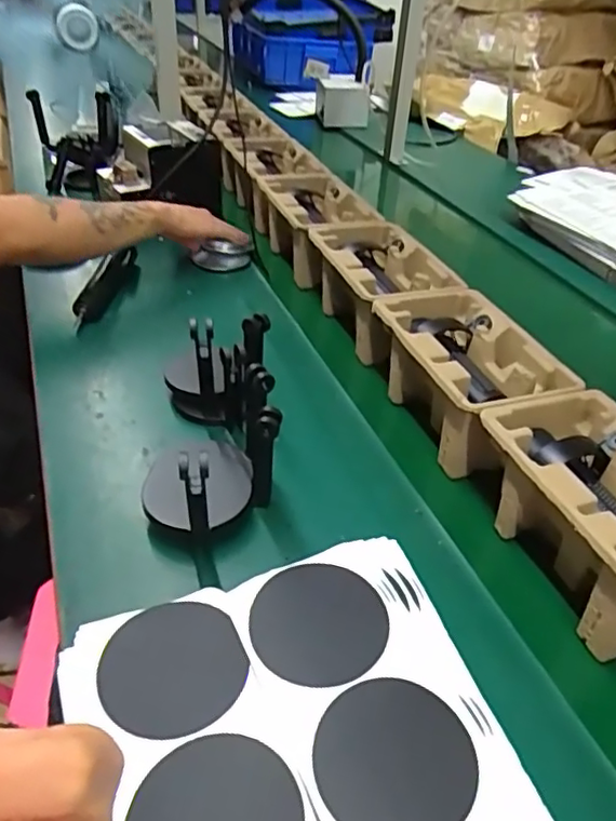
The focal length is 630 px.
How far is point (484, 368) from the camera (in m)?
0.678
